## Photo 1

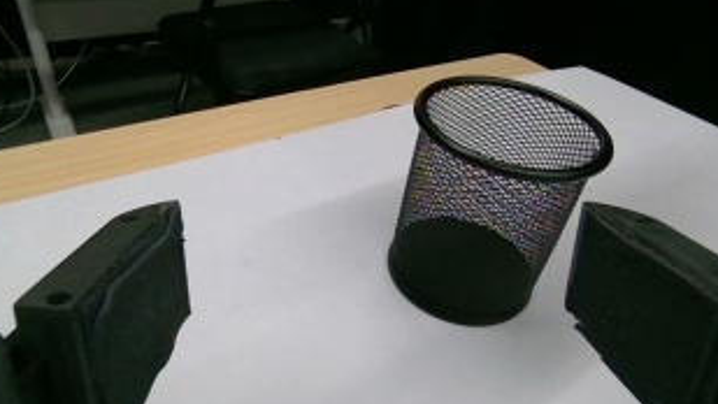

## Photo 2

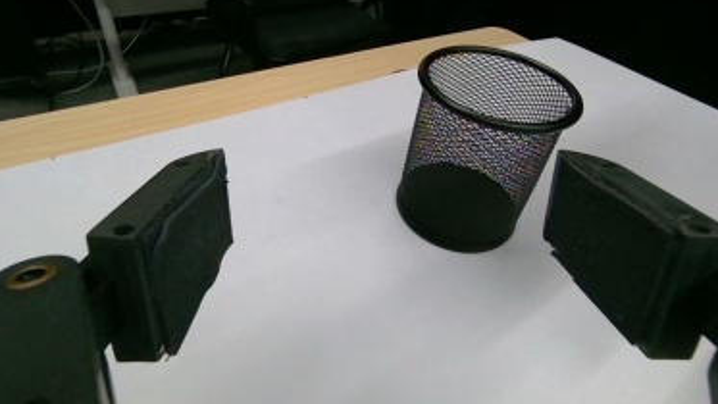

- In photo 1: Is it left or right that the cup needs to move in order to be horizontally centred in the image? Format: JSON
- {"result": "left"}
